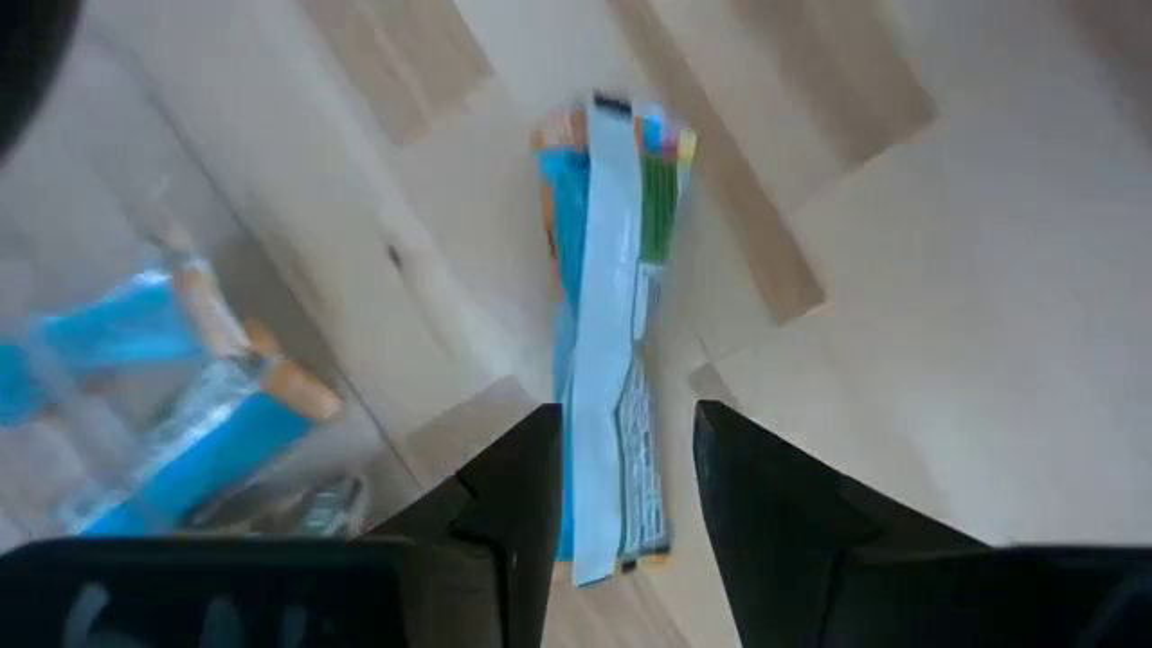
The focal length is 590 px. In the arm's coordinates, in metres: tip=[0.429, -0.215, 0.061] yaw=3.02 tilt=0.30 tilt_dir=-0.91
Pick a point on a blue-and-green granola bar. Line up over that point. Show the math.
Blue-and-green granola bar: pixel (611, 342)
Spot straight below the gripper: (661, 368)
Offset right in the picture ≈ -0.011 m
Offset up in the picture ≈ 0.011 m
Picture right, in the arm's axes = (cos(yaw), sin(yaw)) = (cos(3.02), sin(3.02)) = (-0.993, 0.121)
Picture up, in the arm's axes = (-sin(yaw), cos(yaw)) = (-0.121, -0.993)
Move = offset right × picture right + offset up × picture up = -0.011 × (-0.993, 0.121) + 0.011 × (-0.121, -0.993) = (0.010, -0.012) m
Target = tip + move = (0.429, -0.215) + (0.010, -0.012) = (0.439, -0.227) m
Length of the move = √(0.010² + (-0.012)²) = 0.016 m
Lined up already (within 0.02 m)? 0.016 < 0.02, so yes
